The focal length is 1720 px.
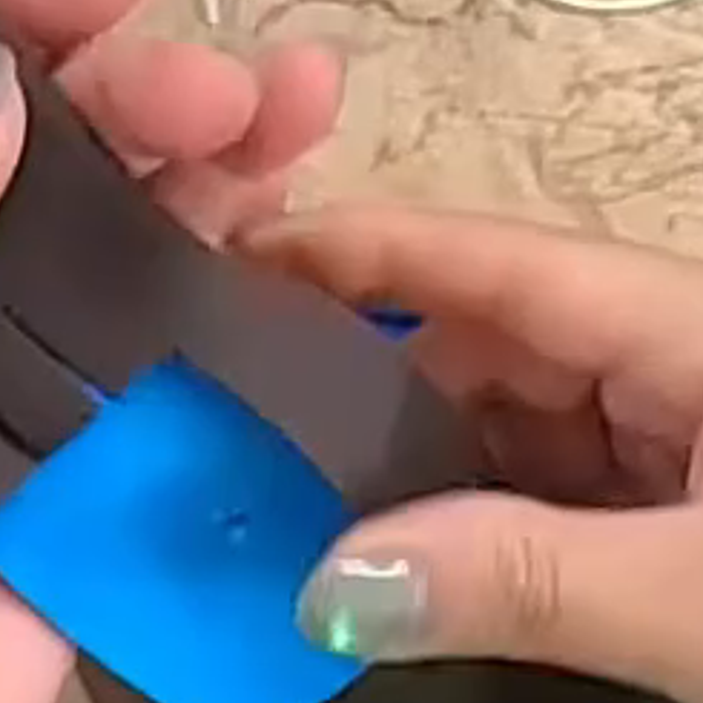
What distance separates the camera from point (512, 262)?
24.9 centimetres

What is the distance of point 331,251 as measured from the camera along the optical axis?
0.850ft

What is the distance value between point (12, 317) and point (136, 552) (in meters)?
0.039

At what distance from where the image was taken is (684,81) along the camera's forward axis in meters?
0.372

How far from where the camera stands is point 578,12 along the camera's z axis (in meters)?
0.379

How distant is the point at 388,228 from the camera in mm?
255

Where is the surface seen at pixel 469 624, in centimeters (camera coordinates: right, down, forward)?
(1.6, 3.7, 23.5)

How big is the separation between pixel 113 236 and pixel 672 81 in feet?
0.578

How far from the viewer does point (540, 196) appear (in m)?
0.366

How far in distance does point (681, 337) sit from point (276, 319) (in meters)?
0.057

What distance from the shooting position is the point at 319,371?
9.69 inches

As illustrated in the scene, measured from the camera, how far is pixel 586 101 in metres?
0.372

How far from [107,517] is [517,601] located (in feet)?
0.195

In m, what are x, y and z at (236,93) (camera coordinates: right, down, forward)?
(-0.015, -0.033, 0.218)

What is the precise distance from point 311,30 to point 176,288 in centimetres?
16.1

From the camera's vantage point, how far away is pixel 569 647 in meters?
0.234

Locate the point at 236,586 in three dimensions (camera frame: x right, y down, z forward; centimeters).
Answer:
(-1.7, 3.5, 25.9)
